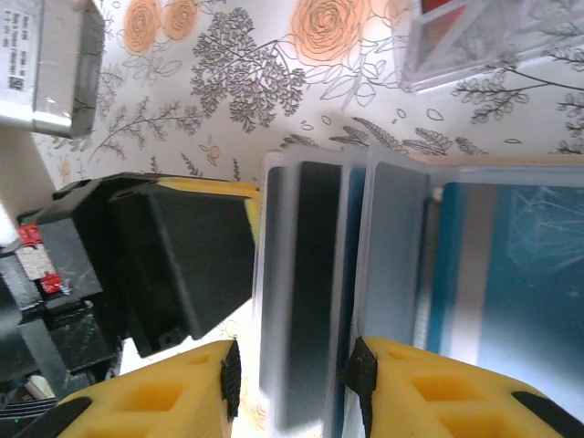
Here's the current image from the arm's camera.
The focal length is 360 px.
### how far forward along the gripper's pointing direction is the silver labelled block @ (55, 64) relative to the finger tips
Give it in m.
The silver labelled block @ (55, 64): 0.043 meters.

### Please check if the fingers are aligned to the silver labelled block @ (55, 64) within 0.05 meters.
no

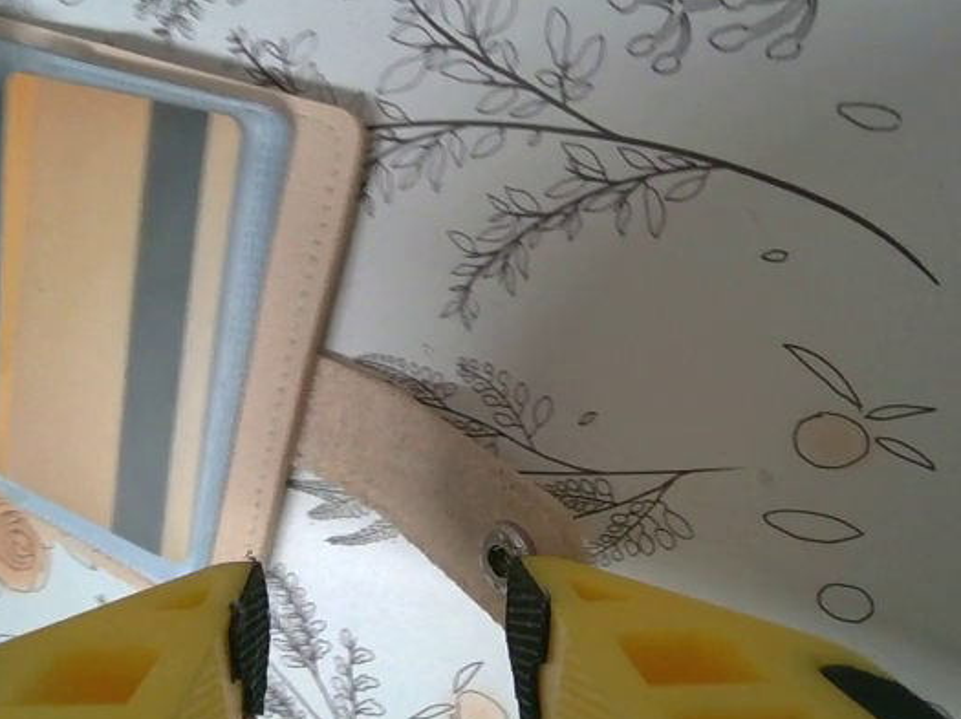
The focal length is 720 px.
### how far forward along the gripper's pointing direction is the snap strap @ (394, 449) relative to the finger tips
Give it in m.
The snap strap @ (394, 449): 0.032 meters.

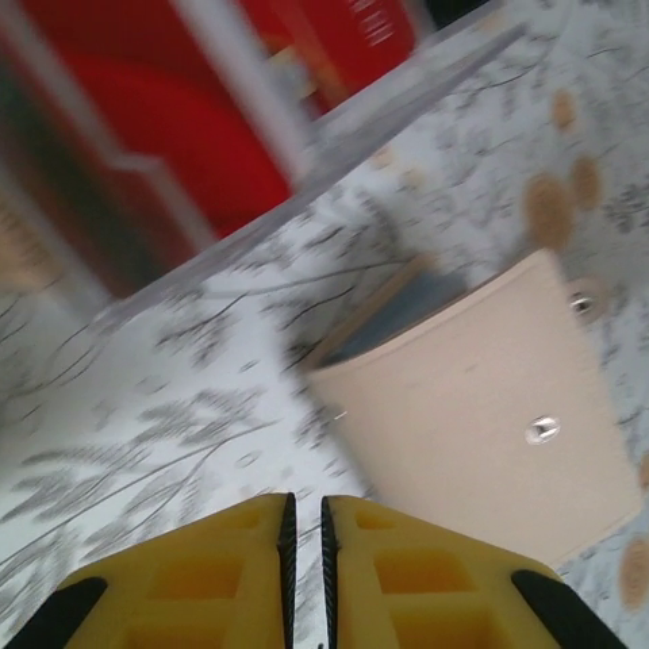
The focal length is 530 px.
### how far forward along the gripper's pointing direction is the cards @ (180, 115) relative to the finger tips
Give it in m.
The cards @ (180, 115): 0.036 meters.

